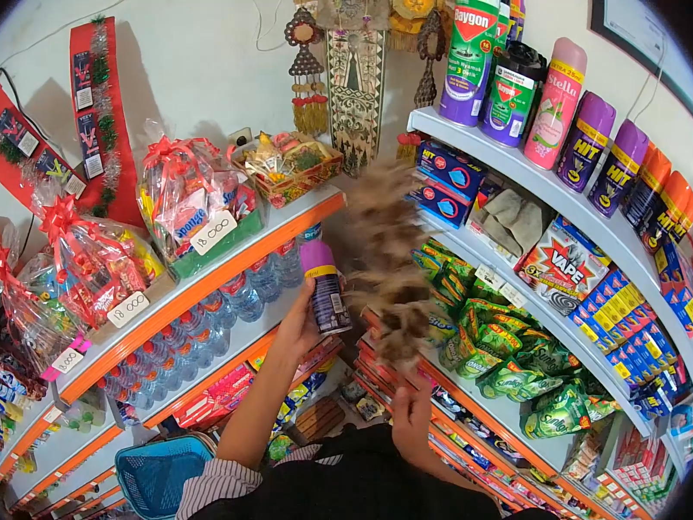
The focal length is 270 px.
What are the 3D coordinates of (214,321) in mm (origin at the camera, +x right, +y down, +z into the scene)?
(-403, 188, 731)

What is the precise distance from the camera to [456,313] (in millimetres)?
628

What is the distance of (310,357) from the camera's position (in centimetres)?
122.1

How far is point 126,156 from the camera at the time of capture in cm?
40.2

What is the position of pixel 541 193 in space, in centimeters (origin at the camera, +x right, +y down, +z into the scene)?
(28.3, -9.7, 30.0)

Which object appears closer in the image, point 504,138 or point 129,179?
point 504,138

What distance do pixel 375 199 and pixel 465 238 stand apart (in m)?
0.25

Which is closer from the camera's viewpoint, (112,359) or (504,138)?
(504,138)

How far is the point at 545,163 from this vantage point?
0.29 m

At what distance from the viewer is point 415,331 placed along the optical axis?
30.0 centimetres

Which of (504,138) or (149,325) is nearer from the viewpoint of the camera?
(504,138)

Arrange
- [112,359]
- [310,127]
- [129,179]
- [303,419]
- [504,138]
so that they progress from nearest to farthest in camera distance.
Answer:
[504,138] → [112,359] → [129,179] → [310,127] → [303,419]

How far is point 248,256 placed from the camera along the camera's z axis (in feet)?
1.80

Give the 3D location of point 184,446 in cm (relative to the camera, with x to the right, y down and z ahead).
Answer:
(-60.9, 71.2, 68.5)

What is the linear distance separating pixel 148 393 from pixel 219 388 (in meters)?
0.31

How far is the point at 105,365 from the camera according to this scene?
1.134 feet

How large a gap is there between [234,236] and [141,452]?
3.003 ft

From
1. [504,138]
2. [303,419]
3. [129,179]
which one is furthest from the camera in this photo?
[303,419]

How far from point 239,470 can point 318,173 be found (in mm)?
568

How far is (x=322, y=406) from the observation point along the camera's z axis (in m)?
1.51

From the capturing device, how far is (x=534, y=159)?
297 millimetres

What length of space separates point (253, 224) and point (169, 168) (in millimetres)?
213

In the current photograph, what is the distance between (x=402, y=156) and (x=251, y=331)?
0.66 m
